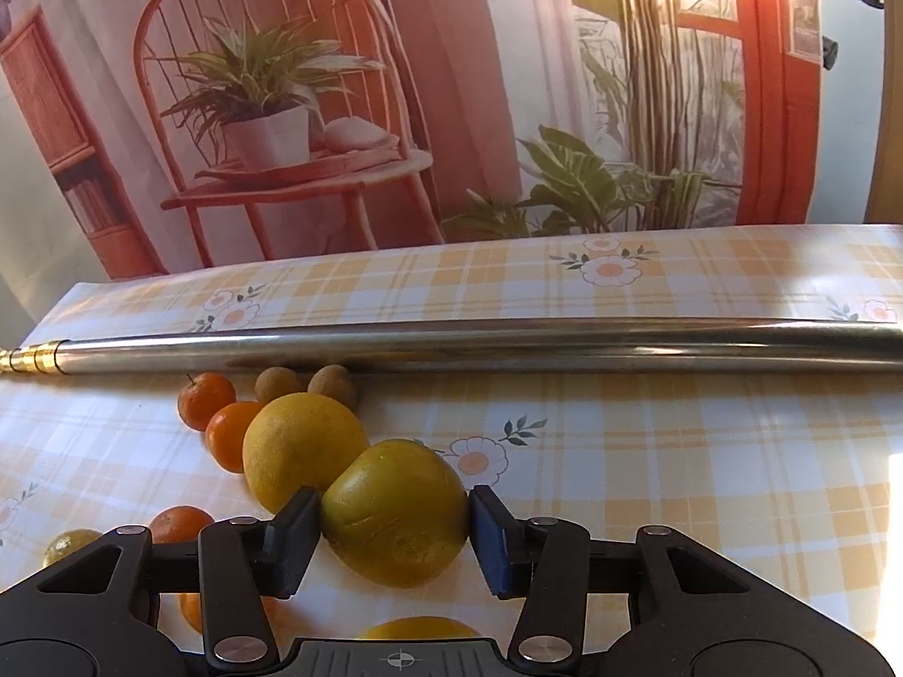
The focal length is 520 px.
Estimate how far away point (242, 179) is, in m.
0.706
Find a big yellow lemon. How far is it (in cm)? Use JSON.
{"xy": [404, 628], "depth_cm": 12.9}
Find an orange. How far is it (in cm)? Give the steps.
Location: (228, 428)
Opposite edges: (219, 465), (239, 402)
Apparent size = √((239 − 219)² + (465 − 402)²) = 66 px
True size ≈ 3.2 cm
Distance from the camera = focal length × true size ÷ apparent size = 520 × 3.2 ÷ 66 = 25.2 cm
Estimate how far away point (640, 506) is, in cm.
18.7
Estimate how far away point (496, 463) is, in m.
0.223
